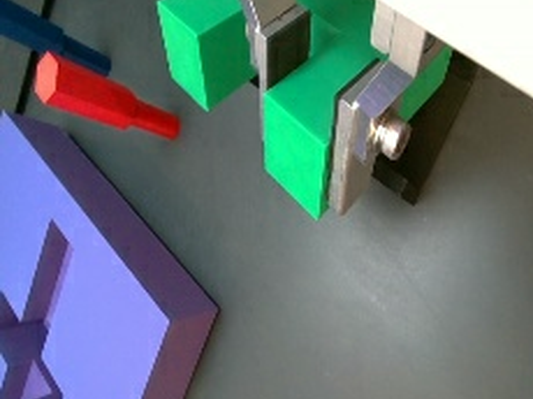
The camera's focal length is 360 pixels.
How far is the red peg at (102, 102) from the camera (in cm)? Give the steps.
Physical size ≈ 9.5 cm
Edge pixels: (38, 74), (174, 134)
Apparent size = √((174 − 38)² + (134 − 74)²) = 149 px
Depth = focal length × physical size / apparent size = 360 × 9.5 / 149 = 23.0 cm
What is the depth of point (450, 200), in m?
0.205
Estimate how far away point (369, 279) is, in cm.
22.4
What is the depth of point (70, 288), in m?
0.268
